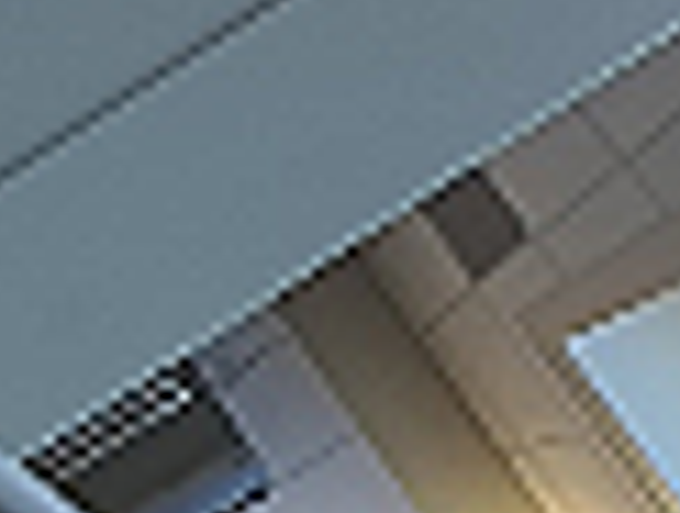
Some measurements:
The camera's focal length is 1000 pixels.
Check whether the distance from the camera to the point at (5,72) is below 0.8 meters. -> Yes
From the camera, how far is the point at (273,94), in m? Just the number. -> 0.394
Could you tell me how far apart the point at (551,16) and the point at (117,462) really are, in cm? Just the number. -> 282.4
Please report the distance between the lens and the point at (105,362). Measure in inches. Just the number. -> 14.8
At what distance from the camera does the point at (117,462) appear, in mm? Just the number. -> 3042
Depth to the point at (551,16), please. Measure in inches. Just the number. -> 16.7
